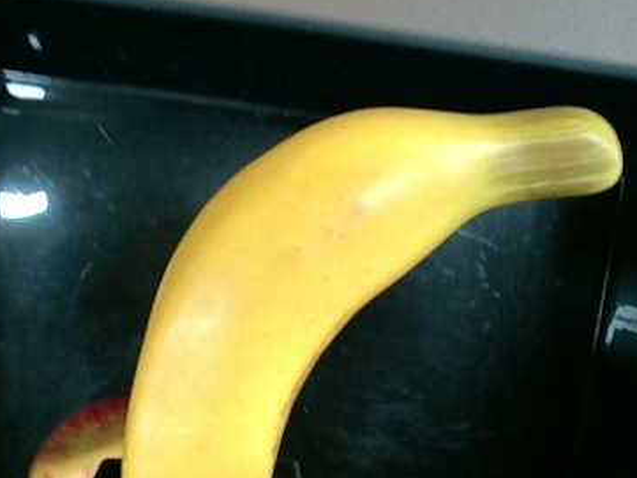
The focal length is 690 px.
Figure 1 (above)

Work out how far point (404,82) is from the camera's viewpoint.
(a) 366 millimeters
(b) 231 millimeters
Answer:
b
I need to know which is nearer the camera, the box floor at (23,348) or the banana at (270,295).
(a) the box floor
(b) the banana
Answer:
b
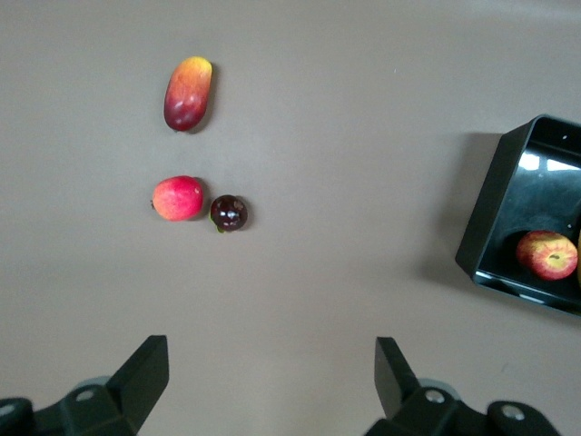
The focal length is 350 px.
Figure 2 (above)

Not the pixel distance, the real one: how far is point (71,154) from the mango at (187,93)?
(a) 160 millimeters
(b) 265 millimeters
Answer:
b
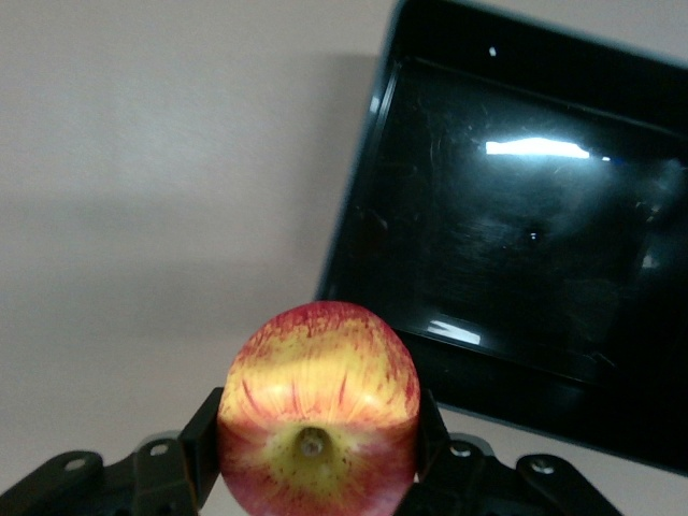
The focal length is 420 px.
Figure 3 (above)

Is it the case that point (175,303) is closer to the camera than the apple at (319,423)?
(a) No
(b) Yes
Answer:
a
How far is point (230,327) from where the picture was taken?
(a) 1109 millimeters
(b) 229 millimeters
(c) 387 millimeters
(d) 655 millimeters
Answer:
c
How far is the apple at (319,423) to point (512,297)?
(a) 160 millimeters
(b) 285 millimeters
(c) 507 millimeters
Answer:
b
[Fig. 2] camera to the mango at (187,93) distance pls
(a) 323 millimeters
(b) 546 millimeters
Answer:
b
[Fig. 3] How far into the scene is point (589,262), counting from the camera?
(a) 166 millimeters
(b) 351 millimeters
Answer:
b
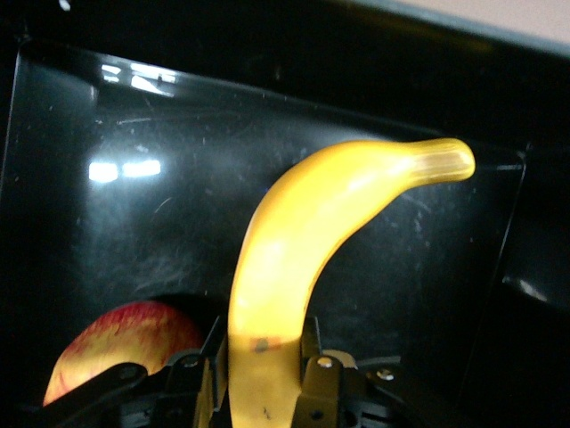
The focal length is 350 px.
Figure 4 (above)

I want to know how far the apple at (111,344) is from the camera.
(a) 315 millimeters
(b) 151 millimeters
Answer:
b
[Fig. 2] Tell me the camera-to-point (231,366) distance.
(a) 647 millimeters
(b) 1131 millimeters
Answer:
a
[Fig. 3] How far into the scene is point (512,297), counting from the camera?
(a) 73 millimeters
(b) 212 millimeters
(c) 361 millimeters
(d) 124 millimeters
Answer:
c
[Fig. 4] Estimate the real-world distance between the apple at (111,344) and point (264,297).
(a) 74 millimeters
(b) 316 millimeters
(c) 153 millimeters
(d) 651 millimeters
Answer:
a
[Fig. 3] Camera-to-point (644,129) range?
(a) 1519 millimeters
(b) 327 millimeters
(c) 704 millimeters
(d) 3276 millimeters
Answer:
b
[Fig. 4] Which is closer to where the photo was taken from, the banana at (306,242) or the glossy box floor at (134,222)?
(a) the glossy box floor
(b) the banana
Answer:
b
